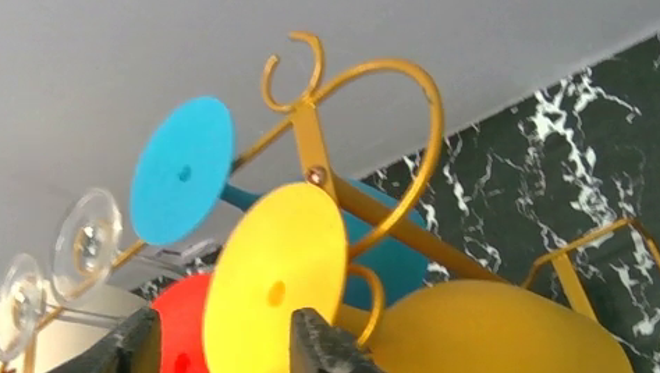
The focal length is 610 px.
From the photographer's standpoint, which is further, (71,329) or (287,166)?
(287,166)

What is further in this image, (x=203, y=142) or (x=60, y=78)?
(x=60, y=78)

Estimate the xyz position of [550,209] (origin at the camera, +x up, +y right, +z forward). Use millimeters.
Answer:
(-21, 181, 527)

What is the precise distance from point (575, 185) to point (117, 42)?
0.40 m

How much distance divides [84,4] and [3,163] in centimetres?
26.0

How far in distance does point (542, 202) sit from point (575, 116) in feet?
0.26

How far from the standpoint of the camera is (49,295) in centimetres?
33.3

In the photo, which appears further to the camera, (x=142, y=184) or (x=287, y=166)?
(x=287, y=166)

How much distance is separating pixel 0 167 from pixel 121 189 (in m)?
0.14

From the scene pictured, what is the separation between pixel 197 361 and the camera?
219 mm

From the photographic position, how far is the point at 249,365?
7.32 inches

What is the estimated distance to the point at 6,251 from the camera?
79.1cm

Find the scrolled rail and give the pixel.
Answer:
[393, 64]

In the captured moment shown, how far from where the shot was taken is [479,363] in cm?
22.0

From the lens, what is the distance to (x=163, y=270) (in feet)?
2.77

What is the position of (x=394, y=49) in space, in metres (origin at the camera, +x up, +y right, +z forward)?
(0.115, 0.052, 0.538)

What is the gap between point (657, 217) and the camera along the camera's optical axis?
1.554 feet

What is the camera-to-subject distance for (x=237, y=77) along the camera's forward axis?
1.805 ft
